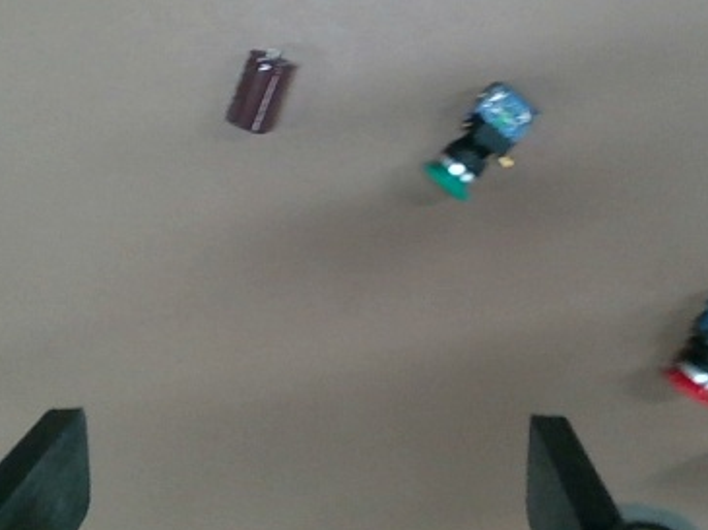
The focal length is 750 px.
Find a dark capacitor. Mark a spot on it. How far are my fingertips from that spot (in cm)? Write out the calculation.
Where the fingertips would meet: pixel (314, 430), depth ≈ 16.4 cm
Dark capacitor: pixel (266, 80), depth ≈ 49.6 cm
Forward = object depth - fingertip depth = 49.6 - 16.4 = 33.2 cm
Right of the fingertips ≈ -5.3 cm
Down from the fingertips ≈ -11.0 cm
Straight-line distance = √(forward² + right² + down²) = √(33.2² + (-5.3)² + (-11.0)²) = 35.4 cm
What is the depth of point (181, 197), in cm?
53.7
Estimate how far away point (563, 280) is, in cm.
53.5
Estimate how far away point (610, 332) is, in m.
0.54
